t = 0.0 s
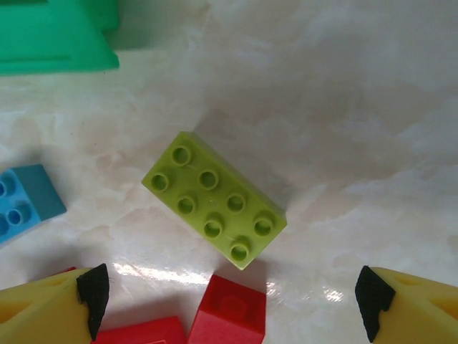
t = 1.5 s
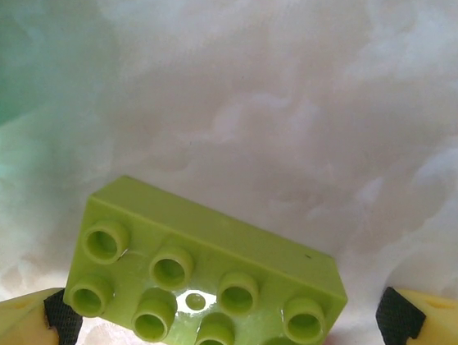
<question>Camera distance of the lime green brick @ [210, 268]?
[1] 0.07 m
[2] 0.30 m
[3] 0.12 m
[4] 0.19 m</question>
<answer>[1]</answer>
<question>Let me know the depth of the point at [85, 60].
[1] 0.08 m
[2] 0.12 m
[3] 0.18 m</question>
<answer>[1]</answer>
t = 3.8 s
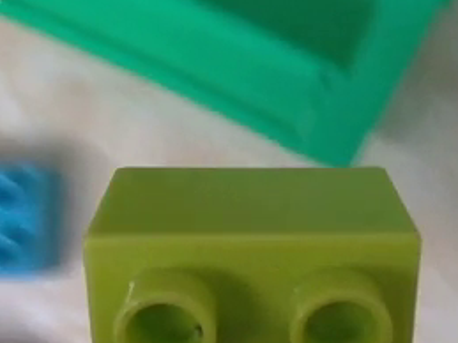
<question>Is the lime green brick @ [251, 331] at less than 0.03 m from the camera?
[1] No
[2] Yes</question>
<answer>[1]</answer>
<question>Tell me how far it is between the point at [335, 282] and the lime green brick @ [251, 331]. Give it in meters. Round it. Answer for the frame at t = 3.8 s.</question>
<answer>0.01 m</answer>
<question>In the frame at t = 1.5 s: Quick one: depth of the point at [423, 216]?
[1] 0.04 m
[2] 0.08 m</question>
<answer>[2]</answer>
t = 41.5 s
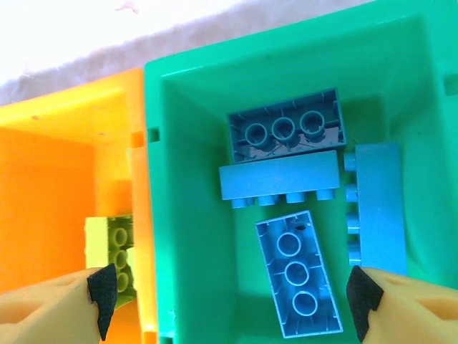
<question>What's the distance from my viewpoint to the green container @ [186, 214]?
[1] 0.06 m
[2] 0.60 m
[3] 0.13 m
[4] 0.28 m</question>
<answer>[3]</answer>
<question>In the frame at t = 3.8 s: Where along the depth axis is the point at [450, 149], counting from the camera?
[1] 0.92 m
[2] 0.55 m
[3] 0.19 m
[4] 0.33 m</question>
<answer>[3]</answer>
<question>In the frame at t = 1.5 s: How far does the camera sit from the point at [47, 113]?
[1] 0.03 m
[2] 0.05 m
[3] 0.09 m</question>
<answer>[3]</answer>
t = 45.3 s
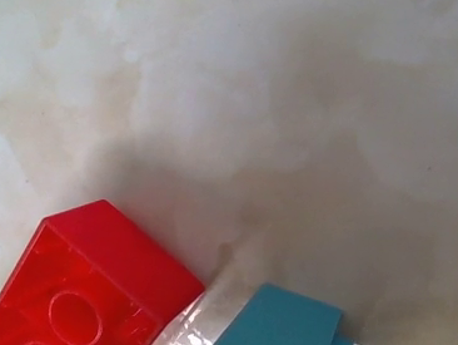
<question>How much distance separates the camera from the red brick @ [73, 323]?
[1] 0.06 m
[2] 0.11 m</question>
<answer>[2]</answer>
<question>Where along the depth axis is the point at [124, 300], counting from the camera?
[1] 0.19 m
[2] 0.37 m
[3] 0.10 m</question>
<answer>[3]</answer>
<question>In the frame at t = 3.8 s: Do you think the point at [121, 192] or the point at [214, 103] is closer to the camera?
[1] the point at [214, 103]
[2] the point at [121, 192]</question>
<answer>[2]</answer>
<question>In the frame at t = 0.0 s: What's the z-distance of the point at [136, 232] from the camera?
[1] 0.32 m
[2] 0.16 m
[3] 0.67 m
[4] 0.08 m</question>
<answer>[2]</answer>
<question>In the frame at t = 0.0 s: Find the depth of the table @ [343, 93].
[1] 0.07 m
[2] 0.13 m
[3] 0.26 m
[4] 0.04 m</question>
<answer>[2]</answer>
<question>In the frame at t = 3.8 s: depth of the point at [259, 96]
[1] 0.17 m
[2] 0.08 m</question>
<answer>[1]</answer>
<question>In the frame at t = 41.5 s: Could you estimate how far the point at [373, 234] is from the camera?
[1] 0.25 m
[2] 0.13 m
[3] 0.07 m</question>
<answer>[2]</answer>
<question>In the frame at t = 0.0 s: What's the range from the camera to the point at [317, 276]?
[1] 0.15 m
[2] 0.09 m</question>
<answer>[1]</answer>
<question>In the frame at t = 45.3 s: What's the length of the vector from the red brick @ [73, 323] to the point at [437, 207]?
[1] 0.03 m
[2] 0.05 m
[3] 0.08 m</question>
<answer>[3]</answer>
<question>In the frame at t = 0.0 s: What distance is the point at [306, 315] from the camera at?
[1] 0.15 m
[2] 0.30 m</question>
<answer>[1]</answer>
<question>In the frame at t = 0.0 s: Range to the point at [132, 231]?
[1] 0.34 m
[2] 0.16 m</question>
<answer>[2]</answer>
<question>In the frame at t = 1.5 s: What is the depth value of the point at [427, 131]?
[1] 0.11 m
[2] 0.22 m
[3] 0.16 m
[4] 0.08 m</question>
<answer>[4]</answer>
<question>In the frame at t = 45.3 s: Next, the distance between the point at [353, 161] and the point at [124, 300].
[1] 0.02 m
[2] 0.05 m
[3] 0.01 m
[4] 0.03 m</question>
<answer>[2]</answer>
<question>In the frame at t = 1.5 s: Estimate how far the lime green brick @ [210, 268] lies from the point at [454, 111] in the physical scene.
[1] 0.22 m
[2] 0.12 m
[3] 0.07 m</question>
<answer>[3]</answer>
